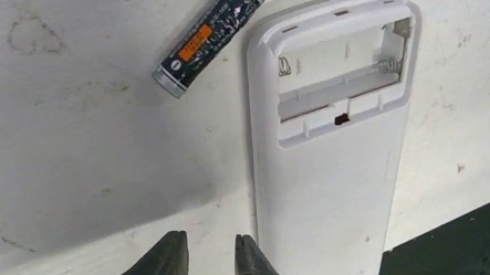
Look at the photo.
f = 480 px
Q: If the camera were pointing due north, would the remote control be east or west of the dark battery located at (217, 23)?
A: East
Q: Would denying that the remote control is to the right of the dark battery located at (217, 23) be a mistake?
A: Yes
